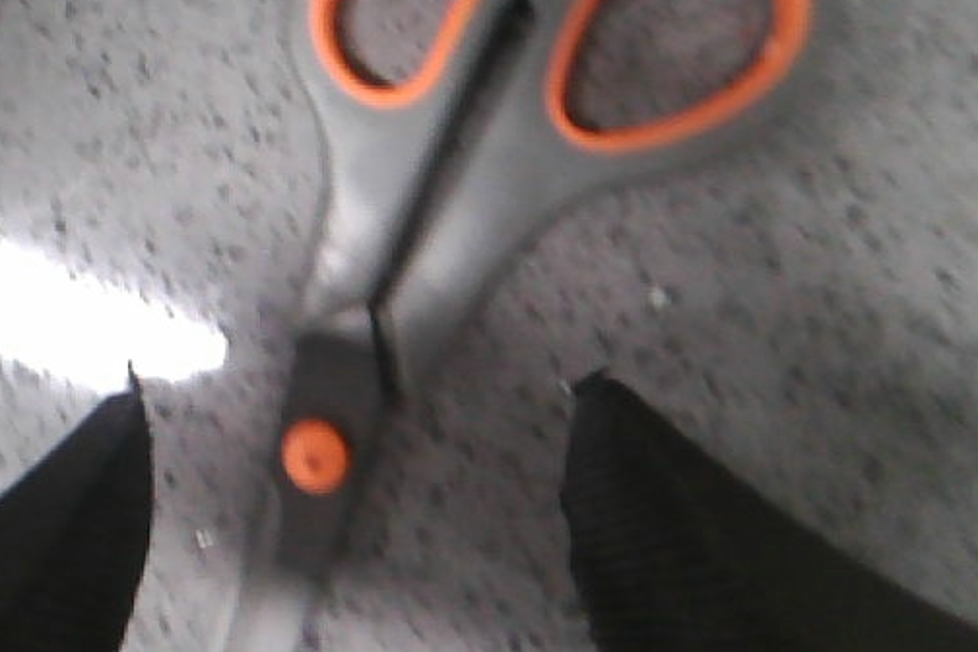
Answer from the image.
1. Sideways distance, fingertips to the orange pivot at (315, 453)?
Left 0.8 centimetres.
2. How far in front of the end effector tip, along its axis, is the orange pivot at (315, 453)?
Approximately 2.5 centimetres.
